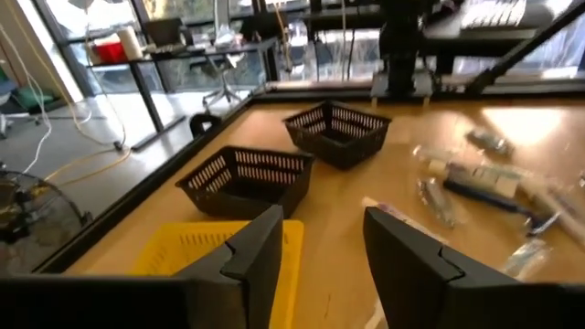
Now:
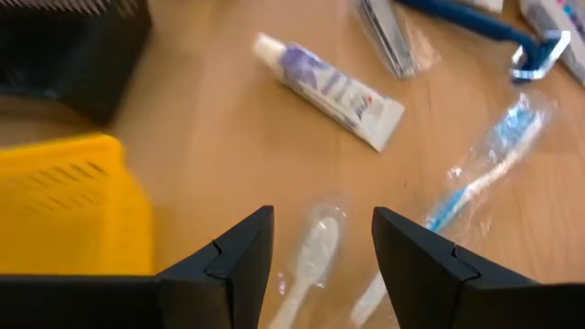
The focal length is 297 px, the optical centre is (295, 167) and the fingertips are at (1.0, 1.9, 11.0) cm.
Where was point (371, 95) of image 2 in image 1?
[427, 232]
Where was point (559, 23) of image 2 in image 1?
[551, 205]
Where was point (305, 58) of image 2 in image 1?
[389, 209]
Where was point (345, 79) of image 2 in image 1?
[411, 222]
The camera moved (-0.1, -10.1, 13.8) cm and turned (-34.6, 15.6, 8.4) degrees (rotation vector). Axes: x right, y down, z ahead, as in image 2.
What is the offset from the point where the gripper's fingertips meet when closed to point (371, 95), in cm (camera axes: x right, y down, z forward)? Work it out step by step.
Match in image 1: (427, 232)
Lens distortion: small
With the camera's turn undone = (427, 232) rotated by (34.6, -15.6, -8.4) degrees = (337, 32)
Shift in y = 32 − 95 = -63 px
Pixels from centre = 32 − 167 = -135 px
Depth = (focal length × move down − pixels from centre × move ahead) / shift = (297 × (-10.1) − (-135) × 13.8) / (-63) = (-2999.7 − (-1863)) / (-63) = -1136.7 / (-63) = 18.0 cm
Right of the camera = (x − centre x) × depth / focal length = (371 − 295) × 18.0 / 297 = 4.6 cm
Down from the camera = (y − centre y) × depth / focal length = (95 − 167) × 18.0 / 297 = -4.4 cm
Offset = (right, down, depth) − fingertips = (4.6, -4.4, 18.0) − (1.0, 1.9, 11.0) = (3.6, -6.3, 7.0) cm
Between the fingers? no
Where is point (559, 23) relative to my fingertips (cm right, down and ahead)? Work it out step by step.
Match in image 1: (551, 205)
Lens distortion: small
With the camera's turn undone = (551, 205) rotated by (34.6, -15.6, -8.4) degrees = (447, -10)
Shift in x = 447 − 559 = -112 px
Pixels from centre = 447 − 295 = 152 px
Depth = (focal length × move right − pixels from centre × move ahead) / shift = (297 × (-0.1) − 152 × 13.8) / (-112) = (-29.7 − 2097.6) / (-112) = -2127.3 / (-112) = 19.0 cm
Right of the camera ≈ 17.1 cm
Down from the camera ≈ -9.3 cm
Offset = (right, down, depth) − fingertips = (17.1, -9.3, 19.0) − (1.0, 1.9, 11.0) = (16.1, -11.2, 8.0) cm
Between the fingers? no
